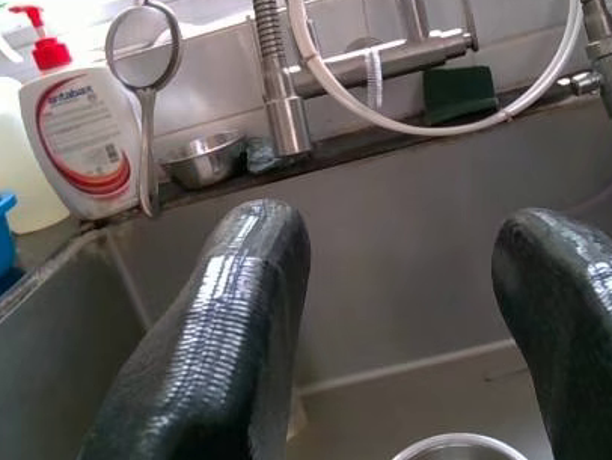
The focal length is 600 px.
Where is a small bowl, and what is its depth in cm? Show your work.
Pixel: (205, 160)
Edges: (169, 173), (244, 148)
Size in pixels = √((244 - 169)² + (173 - 148)²) = 79 px
Physical size ≈ 6.8 cm
Depth = focal length · physical size / size in pixels = 600 · 6.8 / 79 = 51.6 cm
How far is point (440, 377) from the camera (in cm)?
54.5
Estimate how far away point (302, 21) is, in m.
0.486
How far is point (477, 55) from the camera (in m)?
0.536
